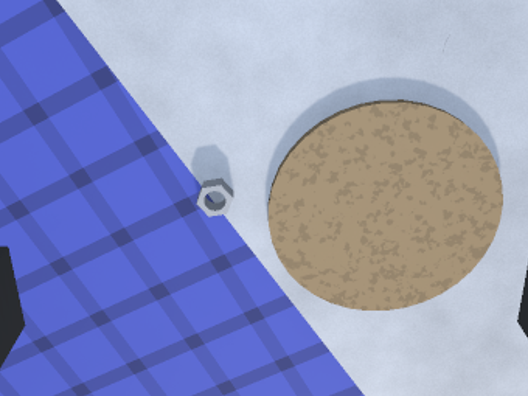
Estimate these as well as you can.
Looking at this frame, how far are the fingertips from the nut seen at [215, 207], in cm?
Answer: Approximately 10.7 cm
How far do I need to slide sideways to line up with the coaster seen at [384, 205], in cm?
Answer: Right: 4.8 cm
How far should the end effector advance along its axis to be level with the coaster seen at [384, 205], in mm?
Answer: Approximately 100 mm
